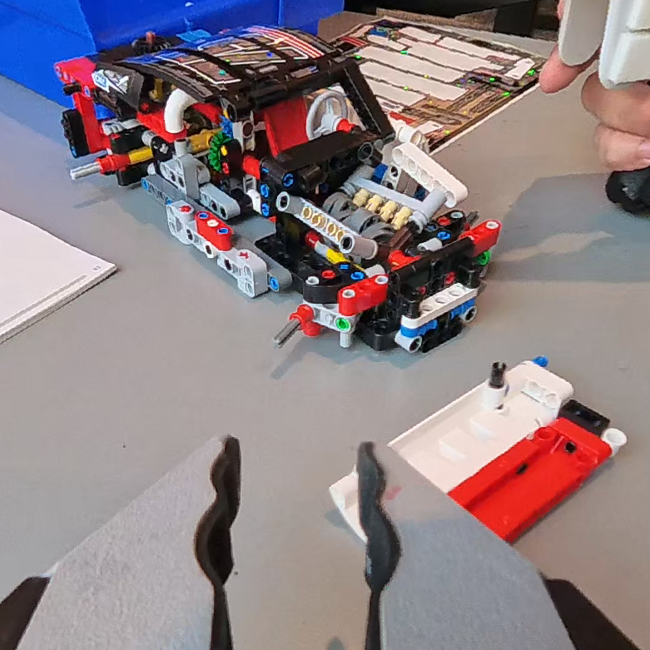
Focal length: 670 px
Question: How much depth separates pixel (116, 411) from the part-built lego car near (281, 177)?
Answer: Roughly 4.0 cm farther from the camera.

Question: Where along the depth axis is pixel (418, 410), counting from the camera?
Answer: Around 25.8 cm.

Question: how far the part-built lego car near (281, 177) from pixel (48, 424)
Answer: About 13.3 cm, straight-line.

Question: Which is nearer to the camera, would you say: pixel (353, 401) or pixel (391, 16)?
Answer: That would be pixel (353, 401).

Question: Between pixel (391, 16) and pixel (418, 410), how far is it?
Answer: Close to 47.9 cm.

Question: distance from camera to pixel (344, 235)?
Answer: 27.9 cm.

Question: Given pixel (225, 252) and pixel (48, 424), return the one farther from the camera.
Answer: It would be pixel (225, 252).

